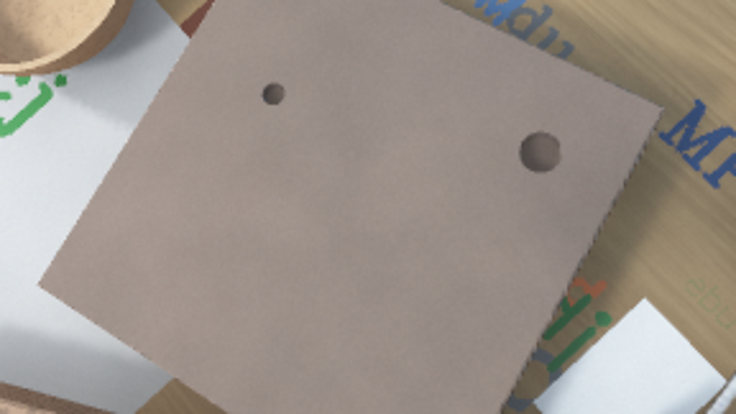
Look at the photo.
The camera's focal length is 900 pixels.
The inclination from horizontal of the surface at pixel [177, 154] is 0 deg.
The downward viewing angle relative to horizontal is 75 deg.
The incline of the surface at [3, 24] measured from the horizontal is 0 deg.
